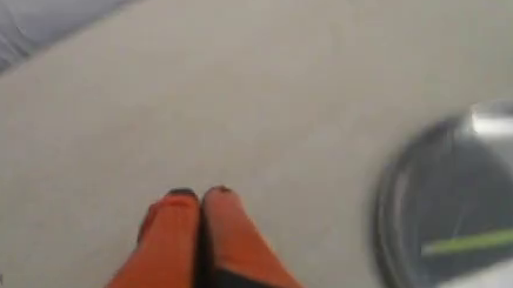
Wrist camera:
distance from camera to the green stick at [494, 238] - 16.9 inches
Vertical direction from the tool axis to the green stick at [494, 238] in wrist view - Down
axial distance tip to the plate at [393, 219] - 11.0 inches
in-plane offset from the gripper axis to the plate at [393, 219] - Right 6.0 inches, then down 7.4 inches
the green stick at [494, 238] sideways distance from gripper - Right 8.6 inches
